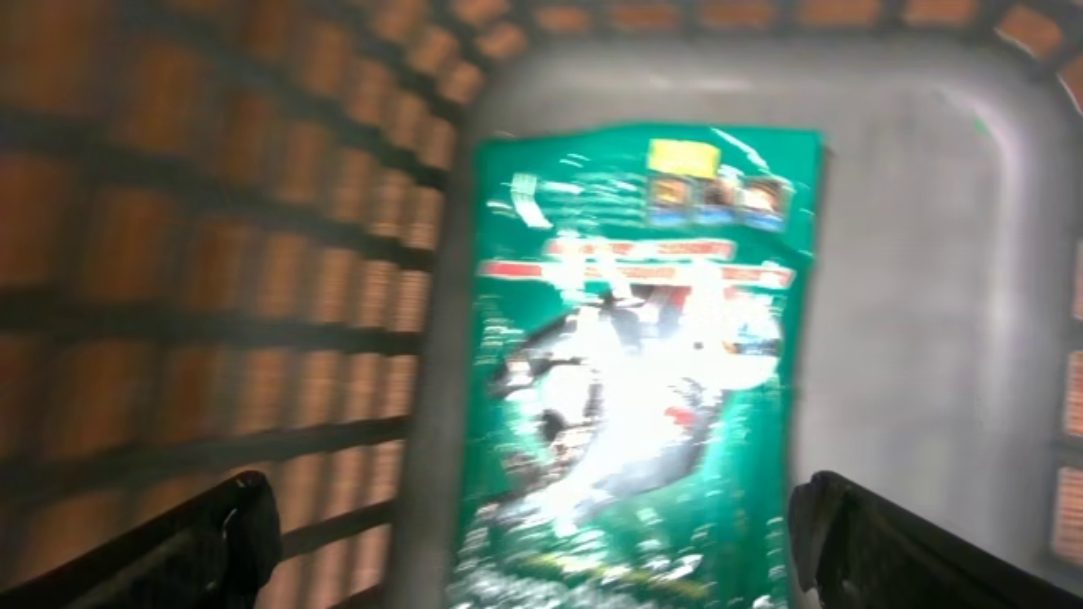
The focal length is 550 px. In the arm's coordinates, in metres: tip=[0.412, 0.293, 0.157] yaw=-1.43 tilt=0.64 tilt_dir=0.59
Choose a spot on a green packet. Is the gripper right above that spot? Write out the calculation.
Green packet: pixel (645, 247)
Where the gripper would land: (640, 426)
Gap right in the image ≈ 0.003 m
Gap up in the image ≈ 0.073 m
Image right, in the arm's axes = (cos(yaw), sin(yaw)) = (cos(-1.43), sin(-1.43)) = (0.140, -0.990)
Image up, in the arm's axes = (-sin(yaw), cos(yaw)) = (0.990, 0.140)
Move = gap right × image right + gap up × image up = 0.003 × (0.140, -0.990) + 0.073 × (0.990, 0.140) = (0.073, 0.007) m
New position = tip + move = (0.412, 0.293) + (0.073, 0.007) = (0.485, 0.300) m
Distance to move = √(0.073² + 0.007²) = 0.073 m
Lined up (within 0.02 m)? 0.073 ≥ 0.02, so no
